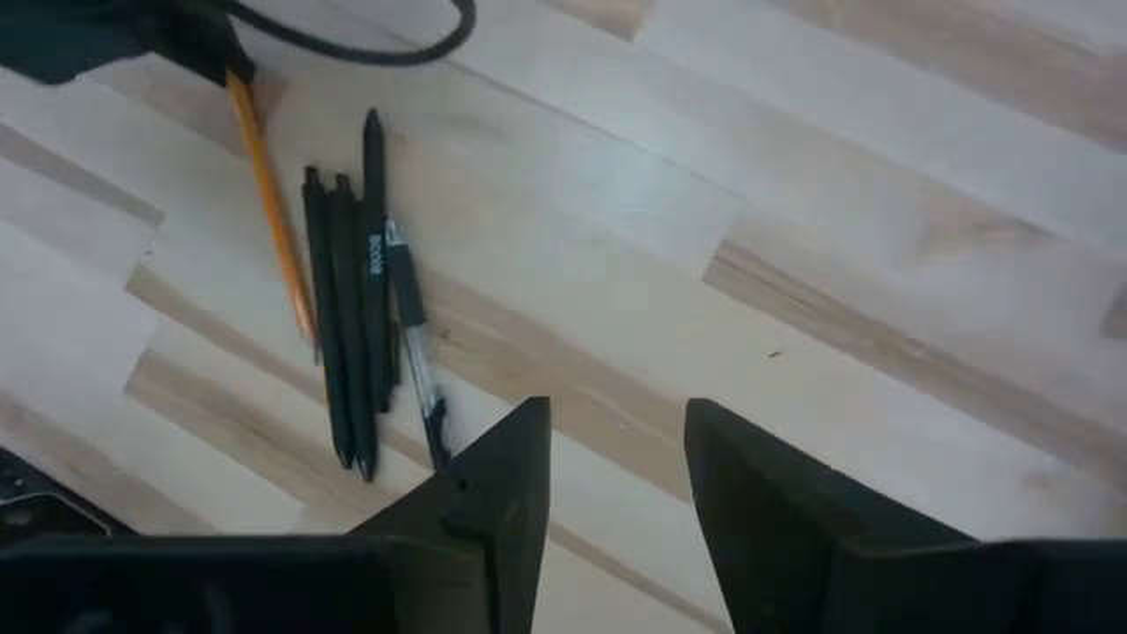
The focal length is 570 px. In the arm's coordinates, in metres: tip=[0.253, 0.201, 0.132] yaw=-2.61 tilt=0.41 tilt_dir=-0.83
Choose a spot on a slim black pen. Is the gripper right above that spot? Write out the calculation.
Slim black pen: pixel (400, 265)
Spot straight below the gripper: (619, 376)
Error right in the image ≈ -0.102 m
Error up in the image ≈ 0.051 m
Image right, in the arm's axes = (cos(yaw), sin(yaw)) = (cos(-2.61), sin(-2.61)) = (-0.862, -0.507)
Image up, in the arm's axes = (-sin(yaw), cos(yaw)) = (0.507, -0.862)
Move = error right × image right + error up × image up = -0.102 × (-0.862, -0.507) + 0.051 × (0.507, -0.862) = (0.114, 0.008) m
Target = tip + move = (0.253, 0.201) + (0.114, 0.008) = (0.367, 0.209) m
Distance to move = √(0.114² + 0.008²) = 0.114 m
Lined up (within 0.02 m)? 0.114 ≥ 0.02, so no
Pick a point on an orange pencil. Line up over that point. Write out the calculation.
Orange pencil: pixel (240, 90)
Spot straight below the gripper: (619, 376)
Error right in the image ≈ -0.189 m
Error up in the image ≈ 0.142 m
Image right, in the arm's axes = (cos(yaw), sin(yaw)) = (cos(-2.61), sin(-2.61)) = (-0.862, -0.507)
Image up, in the arm's axes = (-sin(yaw), cos(yaw)) = (0.507, -0.862)
Move = error right × image right + error up × image up = -0.189 × (-0.862, -0.507) + 0.142 × (0.507, -0.862) = (0.235, -0.027) m
Target = tip + move = (0.253, 0.201) + (0.235, -0.027) = (0.488, 0.174) m
Distance to move = √(0.235² + (-0.027)²) = 0.237 m
Lined up to begin with (within 0.02 m)? 0.237 ≥ 0.02, so no
